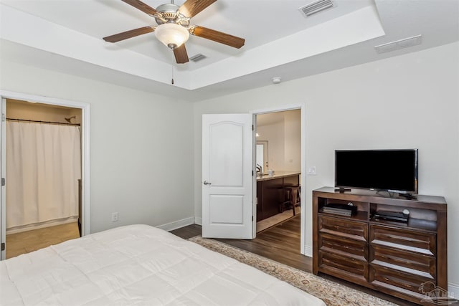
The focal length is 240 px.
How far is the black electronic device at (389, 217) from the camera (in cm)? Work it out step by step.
Edge pixels: (373, 215), (409, 218)
Physical size ≈ 34.8 cm
Size in pixels = √((409 − 373)² + (218 − 215)²) = 36 px
Depth = focal length × physical size / size in pixels = 240 × 34.8 / 36 = 232.0 cm
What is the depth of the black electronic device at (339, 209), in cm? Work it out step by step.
Edge pixels: (321, 209), (357, 210)
Physical size ≈ 38.8 cm
Size in pixels = √((357 − 321)² + (210 − 209)²) = 36 px
Depth = focal length × physical size / size in pixels = 240 × 38.8 / 36 = 258.7 cm
